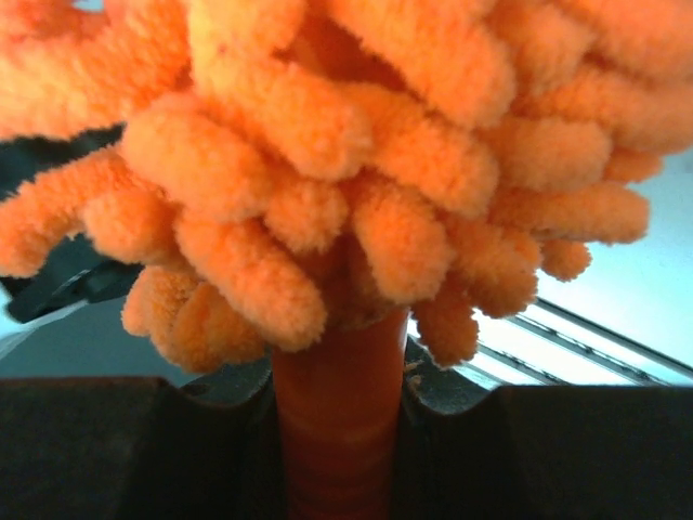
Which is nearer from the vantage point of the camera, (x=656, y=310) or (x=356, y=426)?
(x=356, y=426)

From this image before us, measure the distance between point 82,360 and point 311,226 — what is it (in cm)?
46.0

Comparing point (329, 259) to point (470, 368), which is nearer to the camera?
point (329, 259)

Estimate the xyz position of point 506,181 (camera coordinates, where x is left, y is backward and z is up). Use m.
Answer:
(-0.023, -0.060, 0.012)

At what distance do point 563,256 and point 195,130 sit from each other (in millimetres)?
66

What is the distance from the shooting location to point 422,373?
0.093 meters

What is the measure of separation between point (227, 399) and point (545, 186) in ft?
0.205

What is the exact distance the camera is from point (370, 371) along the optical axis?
7.6 cm

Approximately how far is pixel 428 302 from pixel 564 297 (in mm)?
240

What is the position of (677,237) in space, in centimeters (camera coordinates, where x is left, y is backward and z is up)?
(-19.0, -24.3, 1.5)

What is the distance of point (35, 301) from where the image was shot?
0.205 m

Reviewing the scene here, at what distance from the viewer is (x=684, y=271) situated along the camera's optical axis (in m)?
0.247

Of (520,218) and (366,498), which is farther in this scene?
(366,498)

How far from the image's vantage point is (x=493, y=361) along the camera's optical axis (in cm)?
29.9

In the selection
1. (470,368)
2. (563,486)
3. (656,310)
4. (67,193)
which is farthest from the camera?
(470,368)

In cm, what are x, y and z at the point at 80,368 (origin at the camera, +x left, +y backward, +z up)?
(26.6, -42.8, -10.5)

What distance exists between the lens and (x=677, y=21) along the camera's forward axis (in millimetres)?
52

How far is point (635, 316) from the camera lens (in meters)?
0.263

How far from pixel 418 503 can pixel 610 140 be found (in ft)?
0.203

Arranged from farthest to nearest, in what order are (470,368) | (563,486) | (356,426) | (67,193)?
1. (470,368)
2. (356,426)
3. (67,193)
4. (563,486)

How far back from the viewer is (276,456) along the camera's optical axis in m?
0.084

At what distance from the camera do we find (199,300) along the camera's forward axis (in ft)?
0.217
